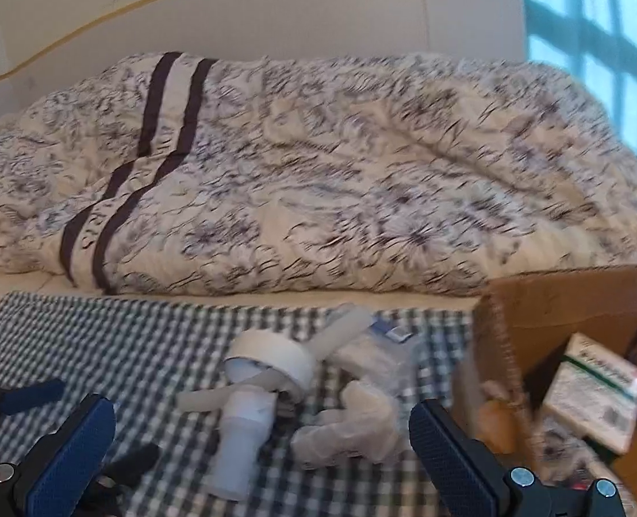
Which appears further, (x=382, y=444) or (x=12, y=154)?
(x=12, y=154)

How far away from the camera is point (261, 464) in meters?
0.26

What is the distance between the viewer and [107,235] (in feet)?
1.64

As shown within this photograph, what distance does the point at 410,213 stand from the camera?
419 mm

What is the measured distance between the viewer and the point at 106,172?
660mm

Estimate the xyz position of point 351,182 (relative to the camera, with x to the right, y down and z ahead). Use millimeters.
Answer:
(49, -110, 504)

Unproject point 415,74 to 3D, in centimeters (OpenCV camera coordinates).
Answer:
(19.8, -35.5, 60.5)

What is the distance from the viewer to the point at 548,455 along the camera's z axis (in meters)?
0.16

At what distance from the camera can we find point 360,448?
0.800 ft

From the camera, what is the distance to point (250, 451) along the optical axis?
24.2cm

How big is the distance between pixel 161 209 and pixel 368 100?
1.391ft

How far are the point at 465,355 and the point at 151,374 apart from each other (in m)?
0.32

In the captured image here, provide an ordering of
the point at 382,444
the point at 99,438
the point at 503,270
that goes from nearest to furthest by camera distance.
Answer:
the point at 99,438, the point at 382,444, the point at 503,270

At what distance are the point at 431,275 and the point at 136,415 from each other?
351 millimetres

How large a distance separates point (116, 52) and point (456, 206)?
1.26 metres

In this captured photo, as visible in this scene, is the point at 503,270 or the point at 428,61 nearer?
the point at 503,270

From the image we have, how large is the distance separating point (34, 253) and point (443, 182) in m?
0.70

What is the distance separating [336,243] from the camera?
1.343 feet

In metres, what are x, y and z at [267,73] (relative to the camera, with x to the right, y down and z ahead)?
(-0.110, -0.463, 0.791)

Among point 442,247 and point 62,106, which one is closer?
point 442,247

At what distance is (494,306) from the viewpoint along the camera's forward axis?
18.0cm

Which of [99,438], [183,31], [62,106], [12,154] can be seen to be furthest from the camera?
[183,31]

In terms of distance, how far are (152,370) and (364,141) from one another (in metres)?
0.51
